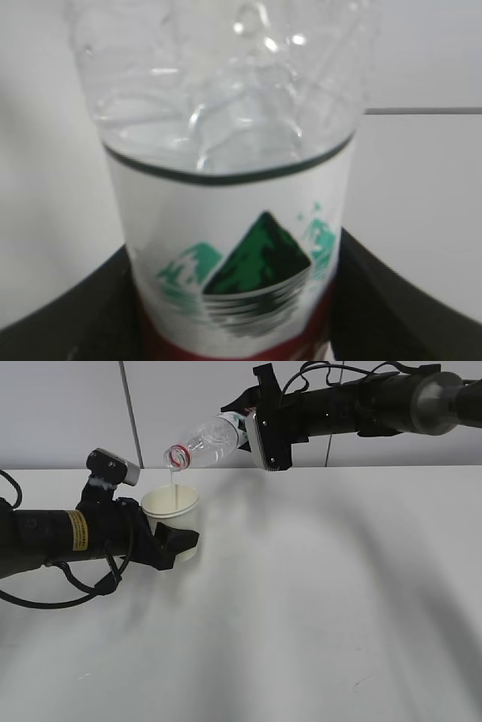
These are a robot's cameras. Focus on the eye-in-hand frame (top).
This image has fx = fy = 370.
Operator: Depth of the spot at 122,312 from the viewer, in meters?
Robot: It's roughly 0.079 meters from the lens.
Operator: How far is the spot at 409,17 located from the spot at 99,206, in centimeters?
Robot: About 32.2 centimeters, straight-line.
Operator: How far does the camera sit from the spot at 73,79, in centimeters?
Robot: The depth is 29.3 centimeters.
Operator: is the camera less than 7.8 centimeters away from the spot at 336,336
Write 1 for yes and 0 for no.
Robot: 0
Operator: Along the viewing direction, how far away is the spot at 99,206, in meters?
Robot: Depth: 0.320 meters.
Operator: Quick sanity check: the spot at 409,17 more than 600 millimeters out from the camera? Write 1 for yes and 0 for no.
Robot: 0
